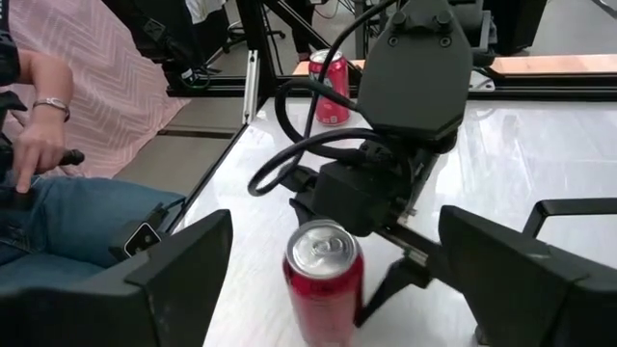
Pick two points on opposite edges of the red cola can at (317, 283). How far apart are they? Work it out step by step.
True span ≈ 5.2 cm
Endpoints: (287, 283), (362, 283)
Span in the image = 362 - 287 = 75 px
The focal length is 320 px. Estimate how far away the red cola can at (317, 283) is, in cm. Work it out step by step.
Depth = focal length · true span / span in the image = 320 · 5.2 / 75 = 22.2 cm
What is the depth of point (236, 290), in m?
0.37
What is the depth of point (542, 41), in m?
2.39
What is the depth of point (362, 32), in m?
2.01
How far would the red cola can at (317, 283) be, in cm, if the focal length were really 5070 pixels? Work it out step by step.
Depth = focal length · true span / span in the image = 5070 · 5.2 / 75 = 351.5 cm
